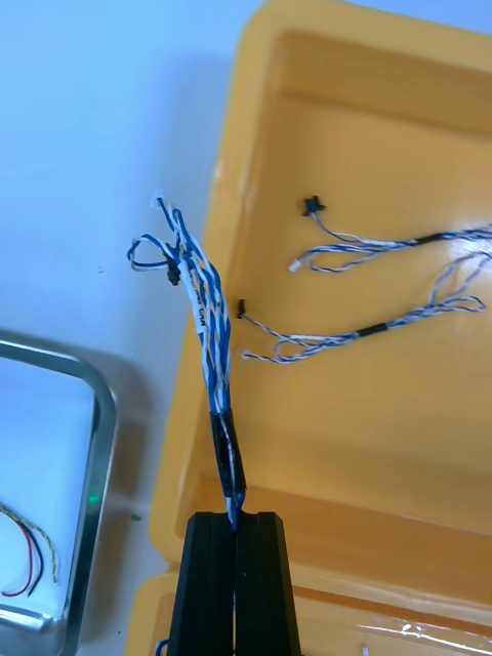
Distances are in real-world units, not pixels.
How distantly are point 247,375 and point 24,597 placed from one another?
263mm

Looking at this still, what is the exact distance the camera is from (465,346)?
274 millimetres

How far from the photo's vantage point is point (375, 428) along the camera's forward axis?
289 mm

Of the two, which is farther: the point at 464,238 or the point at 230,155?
the point at 464,238

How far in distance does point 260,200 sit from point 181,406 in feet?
0.454

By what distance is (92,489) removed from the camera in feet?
0.950

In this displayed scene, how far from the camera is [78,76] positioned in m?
0.250

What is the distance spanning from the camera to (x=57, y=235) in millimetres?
270

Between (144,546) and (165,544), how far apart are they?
0.095 meters

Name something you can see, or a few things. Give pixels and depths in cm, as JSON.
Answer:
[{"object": "yellow bin", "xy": [359, 431], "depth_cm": 29.0}]

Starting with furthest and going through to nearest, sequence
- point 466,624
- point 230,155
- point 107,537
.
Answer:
point 107,537, point 466,624, point 230,155

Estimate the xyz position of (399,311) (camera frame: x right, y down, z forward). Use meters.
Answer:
(0.109, -0.011, 0.271)

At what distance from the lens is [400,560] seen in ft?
0.858

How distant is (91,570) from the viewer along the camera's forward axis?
29.8 cm

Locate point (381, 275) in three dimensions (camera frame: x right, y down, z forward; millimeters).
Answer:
(95, -35, 267)

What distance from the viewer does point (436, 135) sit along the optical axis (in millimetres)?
250

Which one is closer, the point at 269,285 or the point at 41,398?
the point at 269,285

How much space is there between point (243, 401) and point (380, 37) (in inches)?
8.76
